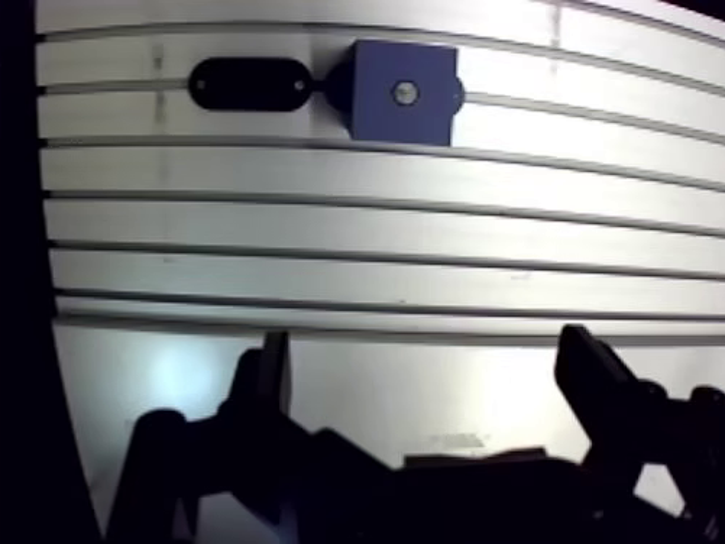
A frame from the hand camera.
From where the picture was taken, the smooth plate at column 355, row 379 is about 54 centimetres away.
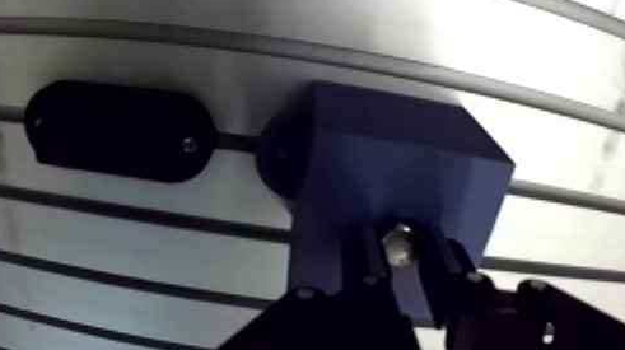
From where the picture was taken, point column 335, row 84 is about 22 centimetres away.
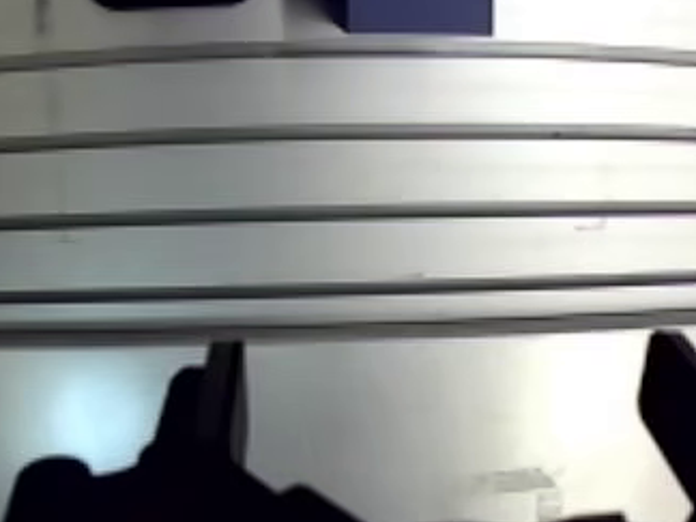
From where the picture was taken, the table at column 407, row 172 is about 50 centimetres away.
